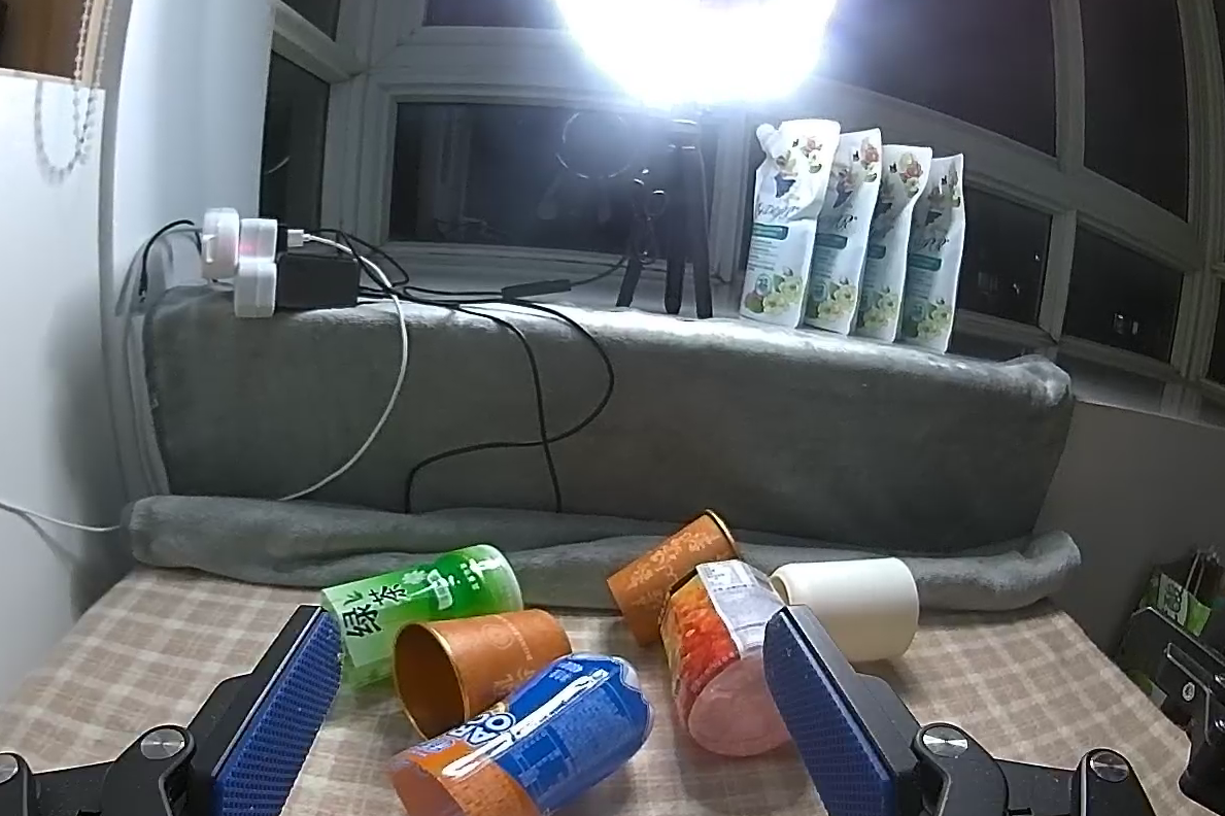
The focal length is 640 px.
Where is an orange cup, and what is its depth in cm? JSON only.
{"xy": [670, 573], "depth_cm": 39.0}
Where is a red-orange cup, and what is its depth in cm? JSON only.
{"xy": [716, 671], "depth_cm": 29.3}
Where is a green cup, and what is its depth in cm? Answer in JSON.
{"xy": [428, 599], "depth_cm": 35.6}
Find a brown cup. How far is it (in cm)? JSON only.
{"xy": [479, 666], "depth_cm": 30.1}
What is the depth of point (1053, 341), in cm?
117.2
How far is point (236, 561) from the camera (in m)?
0.428
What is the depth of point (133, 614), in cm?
37.2
